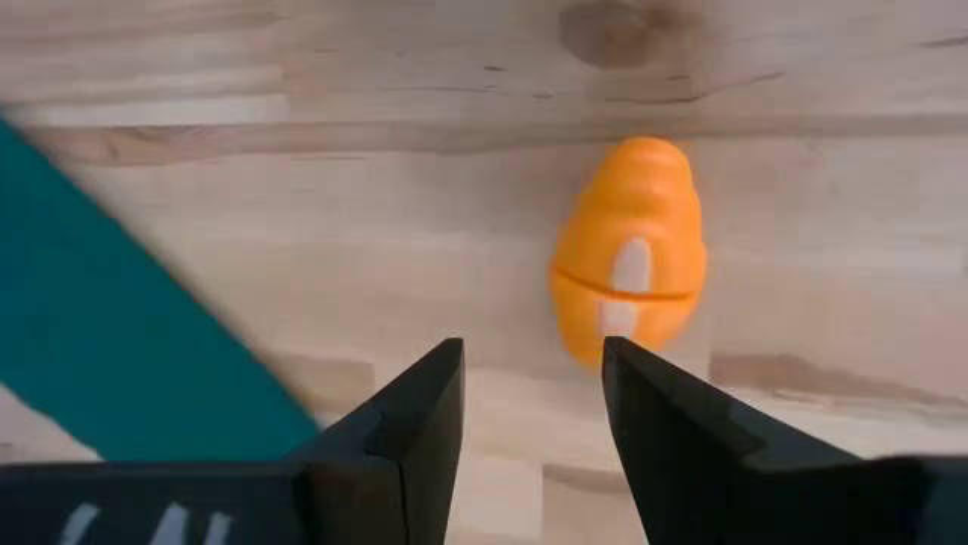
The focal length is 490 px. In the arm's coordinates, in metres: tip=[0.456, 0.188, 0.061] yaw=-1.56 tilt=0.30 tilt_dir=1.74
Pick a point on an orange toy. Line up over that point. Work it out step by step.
Orange toy: pixel (629, 256)
Where the gripper would land: (566, 297)
Offset right in the picture ≈ 0.016 m
Offset up in the picture ≈ 0.015 m
Picture right, in the arm's axes = (cos(yaw), sin(yaw)) = (cos(-1.56), sin(-1.56)) = (0.011, -1.000)
Picture up, in the arm's axes = (-sin(yaw), cos(yaw)) = (1.000, 0.011)
Move = offset right × picture right + offset up × picture up = 0.016 × (0.011, -1.000) + 0.015 × (1.000, 0.011) = (0.015, -0.016) m
New position = tip + move = (0.456, 0.188) + (0.015, -0.016) = (0.471, 0.172) m
Distance to move = √(0.015² + (-0.016)²) = 0.022 m
Lined up before moving (within 0.02 m)? 0.022 ≥ 0.02, so no
